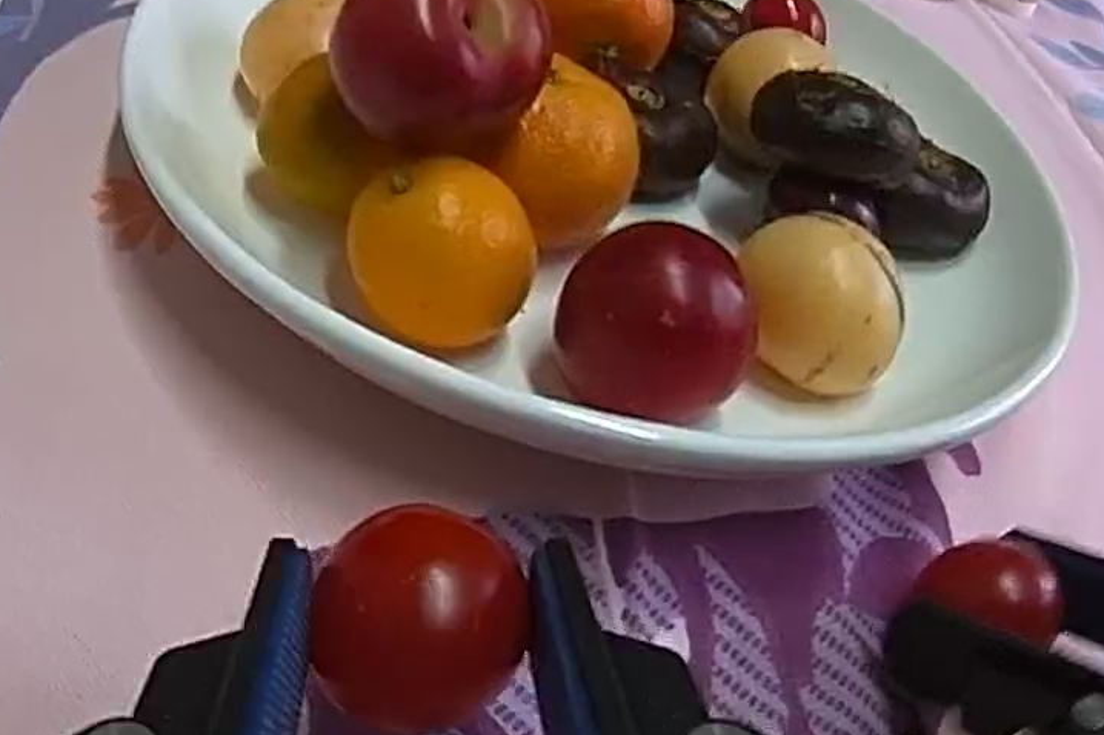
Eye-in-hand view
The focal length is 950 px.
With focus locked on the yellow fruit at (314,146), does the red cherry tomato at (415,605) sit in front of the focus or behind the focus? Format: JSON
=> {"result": "in front of the focus"}
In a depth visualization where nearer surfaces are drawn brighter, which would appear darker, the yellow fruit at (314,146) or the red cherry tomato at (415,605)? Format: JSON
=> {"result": "the yellow fruit"}
